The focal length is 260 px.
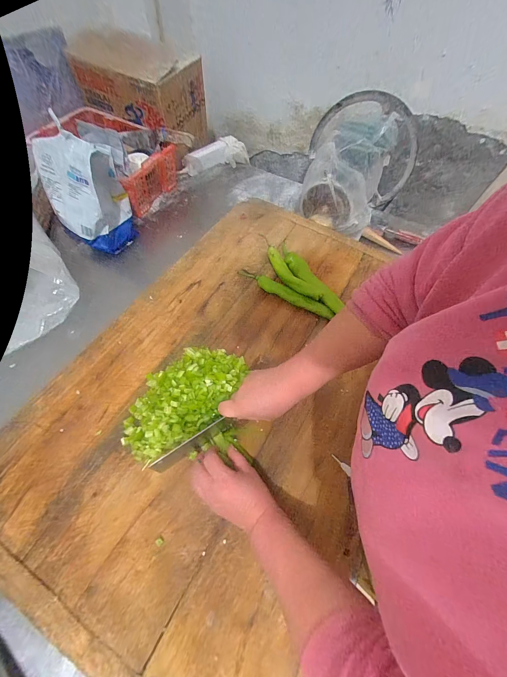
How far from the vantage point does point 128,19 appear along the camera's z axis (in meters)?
0.777

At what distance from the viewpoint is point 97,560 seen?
35.9 centimetres

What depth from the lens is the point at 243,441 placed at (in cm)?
45.6

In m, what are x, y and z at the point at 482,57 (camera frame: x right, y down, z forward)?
(0.637, -0.782, 0.732)

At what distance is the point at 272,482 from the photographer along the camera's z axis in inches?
16.78

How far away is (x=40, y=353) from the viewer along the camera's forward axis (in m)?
0.580

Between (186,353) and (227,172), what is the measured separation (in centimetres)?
76.1

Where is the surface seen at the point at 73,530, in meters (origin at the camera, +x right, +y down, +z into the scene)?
(-0.256, 0.273, 0.373)

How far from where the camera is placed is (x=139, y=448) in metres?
0.427

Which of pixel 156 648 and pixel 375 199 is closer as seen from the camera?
pixel 156 648

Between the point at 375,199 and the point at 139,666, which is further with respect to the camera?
the point at 375,199

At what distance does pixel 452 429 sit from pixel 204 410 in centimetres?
35.8

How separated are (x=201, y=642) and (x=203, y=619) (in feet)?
0.068

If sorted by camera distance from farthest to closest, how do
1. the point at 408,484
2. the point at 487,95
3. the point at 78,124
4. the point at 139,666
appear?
the point at 487,95 > the point at 78,124 > the point at 139,666 > the point at 408,484

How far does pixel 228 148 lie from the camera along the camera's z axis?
925mm

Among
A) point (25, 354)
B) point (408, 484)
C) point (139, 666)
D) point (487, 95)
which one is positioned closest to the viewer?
point (408, 484)

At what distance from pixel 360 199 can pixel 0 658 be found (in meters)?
1.061

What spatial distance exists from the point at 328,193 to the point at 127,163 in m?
0.548

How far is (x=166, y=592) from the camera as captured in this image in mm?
349

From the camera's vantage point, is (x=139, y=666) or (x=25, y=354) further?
(x=25, y=354)

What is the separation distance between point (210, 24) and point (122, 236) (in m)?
0.605

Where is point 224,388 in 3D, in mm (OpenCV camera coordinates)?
(-52, 89, 468)

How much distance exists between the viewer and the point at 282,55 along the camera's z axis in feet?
2.294
